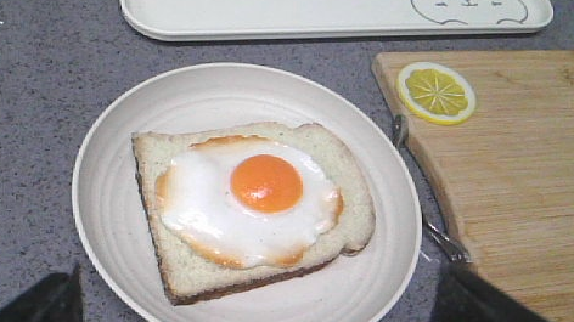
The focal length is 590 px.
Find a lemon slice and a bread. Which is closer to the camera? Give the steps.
Lemon slice: pixel (433, 91), depth ≈ 42.9 cm
Bread: pixel (193, 280), depth ≈ 30.5 cm
Comparison: 30.5 < 42.9
Answer: bread
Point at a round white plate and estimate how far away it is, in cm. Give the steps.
Pixel: (309, 314)
Opposite edges: (74, 167), (417, 253)
Size in pixels = sqrt((417 - 74)^2 + (253 - 167)^2) = 354 px
True size ≈ 19.5 cm
Depth = focal length * true size / size in pixels = 590 * 19.5 / 354 = 32.5 cm
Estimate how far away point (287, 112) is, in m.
0.40
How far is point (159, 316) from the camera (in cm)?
29.0
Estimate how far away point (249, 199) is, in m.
0.33
